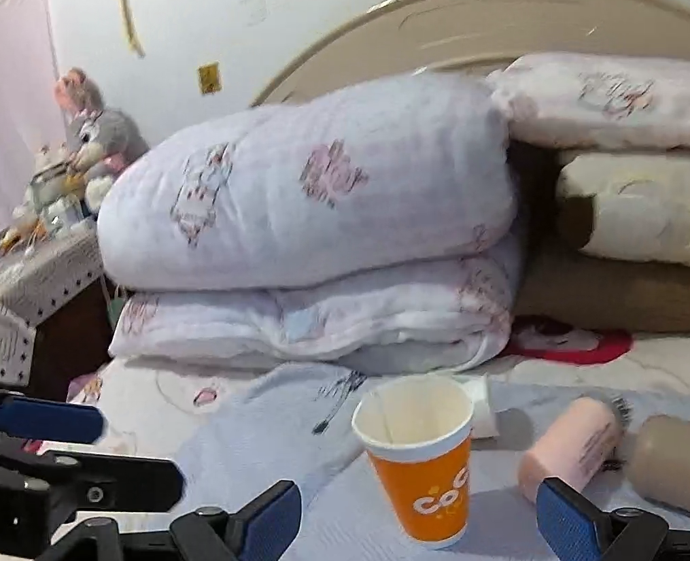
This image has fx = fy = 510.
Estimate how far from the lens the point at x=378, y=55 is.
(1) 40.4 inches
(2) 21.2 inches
(1) 40.4 inches

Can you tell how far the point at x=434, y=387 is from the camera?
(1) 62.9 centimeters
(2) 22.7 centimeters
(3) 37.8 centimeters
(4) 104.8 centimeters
(3) 37.8 centimeters

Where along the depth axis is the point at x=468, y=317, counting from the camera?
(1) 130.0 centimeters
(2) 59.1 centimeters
(2) 59.1 centimeters

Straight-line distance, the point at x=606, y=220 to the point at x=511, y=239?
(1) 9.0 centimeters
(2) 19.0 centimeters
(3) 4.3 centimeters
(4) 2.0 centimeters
(2) 19.0 centimeters

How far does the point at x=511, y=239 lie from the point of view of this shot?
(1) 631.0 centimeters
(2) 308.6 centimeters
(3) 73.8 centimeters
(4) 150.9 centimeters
(3) 73.8 centimeters

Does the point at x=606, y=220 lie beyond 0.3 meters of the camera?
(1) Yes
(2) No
(1) Yes

